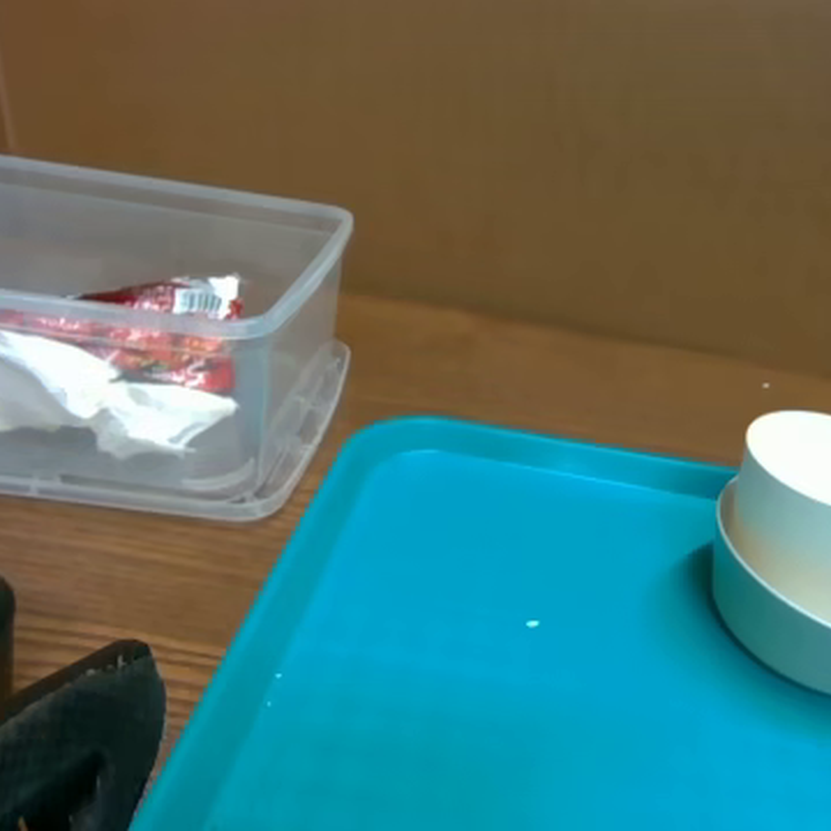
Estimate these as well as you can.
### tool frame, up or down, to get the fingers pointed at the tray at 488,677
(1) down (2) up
(1) down

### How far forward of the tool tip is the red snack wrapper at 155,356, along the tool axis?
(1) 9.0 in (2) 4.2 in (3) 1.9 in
(1) 9.0 in

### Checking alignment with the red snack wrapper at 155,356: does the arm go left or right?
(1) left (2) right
(1) left

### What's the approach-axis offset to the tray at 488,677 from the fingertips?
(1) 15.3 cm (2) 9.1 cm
(1) 15.3 cm

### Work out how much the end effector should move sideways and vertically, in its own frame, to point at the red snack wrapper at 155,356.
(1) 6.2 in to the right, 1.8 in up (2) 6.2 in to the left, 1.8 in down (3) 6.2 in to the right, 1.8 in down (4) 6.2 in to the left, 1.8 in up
(2) 6.2 in to the left, 1.8 in down

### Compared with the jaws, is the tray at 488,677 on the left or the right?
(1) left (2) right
(1) left

